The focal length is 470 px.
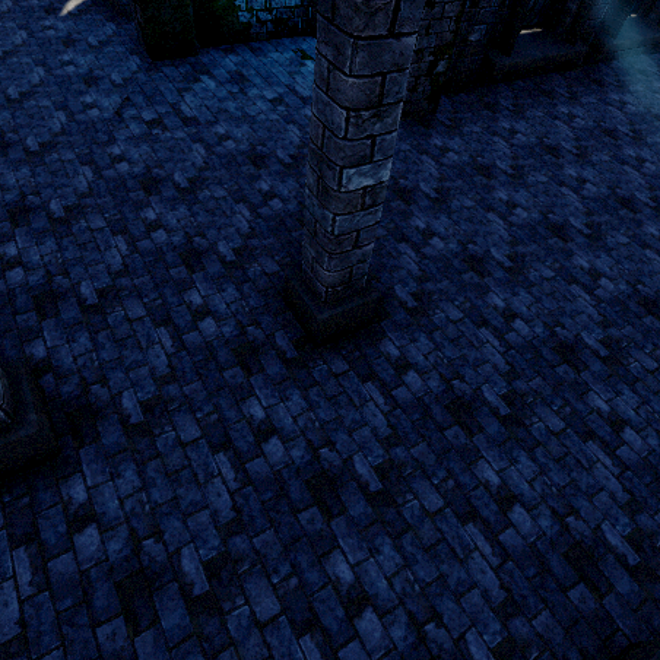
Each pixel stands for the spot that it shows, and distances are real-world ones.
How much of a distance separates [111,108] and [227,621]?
23.2 feet

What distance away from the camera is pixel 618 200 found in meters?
6.82

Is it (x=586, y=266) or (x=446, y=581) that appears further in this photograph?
(x=586, y=266)

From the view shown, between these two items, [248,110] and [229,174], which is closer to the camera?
[229,174]

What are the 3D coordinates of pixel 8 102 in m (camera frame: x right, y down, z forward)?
(-4.70, -3.32, 6.94)

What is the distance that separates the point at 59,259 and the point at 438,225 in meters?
4.50

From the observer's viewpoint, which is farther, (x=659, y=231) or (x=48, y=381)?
(x=659, y=231)

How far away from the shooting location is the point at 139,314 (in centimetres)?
476

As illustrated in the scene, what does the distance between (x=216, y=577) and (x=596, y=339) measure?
4.46 meters

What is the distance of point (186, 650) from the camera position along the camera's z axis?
3.09 metres

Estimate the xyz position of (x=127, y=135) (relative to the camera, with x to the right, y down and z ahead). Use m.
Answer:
(-2.88, -2.78, 6.74)

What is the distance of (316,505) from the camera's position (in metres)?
3.73

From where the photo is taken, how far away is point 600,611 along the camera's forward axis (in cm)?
343

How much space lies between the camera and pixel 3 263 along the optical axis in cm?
502

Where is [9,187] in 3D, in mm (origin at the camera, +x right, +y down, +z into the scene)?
(-3902, -1736, 5784)

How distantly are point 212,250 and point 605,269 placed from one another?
4.86 m

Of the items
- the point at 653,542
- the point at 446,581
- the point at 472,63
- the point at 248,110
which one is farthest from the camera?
the point at 472,63

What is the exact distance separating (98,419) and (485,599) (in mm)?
3410

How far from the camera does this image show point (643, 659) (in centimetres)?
292

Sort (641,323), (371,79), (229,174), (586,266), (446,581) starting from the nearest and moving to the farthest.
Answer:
1. (371,79)
2. (446,581)
3. (641,323)
4. (586,266)
5. (229,174)

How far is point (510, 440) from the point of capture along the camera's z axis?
4.24m

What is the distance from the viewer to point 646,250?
6.15 metres

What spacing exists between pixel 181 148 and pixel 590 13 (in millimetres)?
8105
